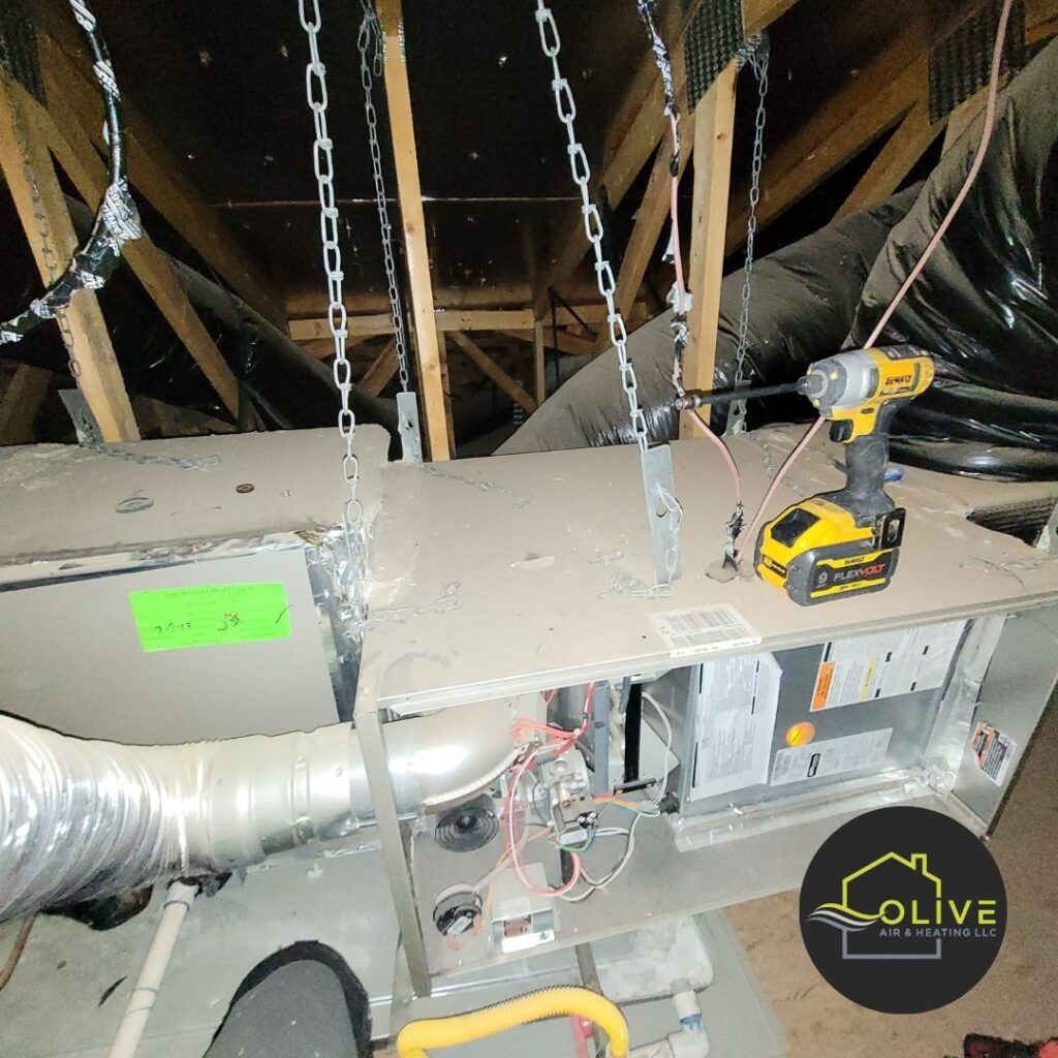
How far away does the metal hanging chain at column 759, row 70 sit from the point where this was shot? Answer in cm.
117.9 cm
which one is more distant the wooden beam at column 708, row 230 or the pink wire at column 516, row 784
the wooden beam
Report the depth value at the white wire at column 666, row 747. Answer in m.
0.923 m
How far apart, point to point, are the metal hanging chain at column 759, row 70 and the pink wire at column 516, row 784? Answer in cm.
121.9 cm
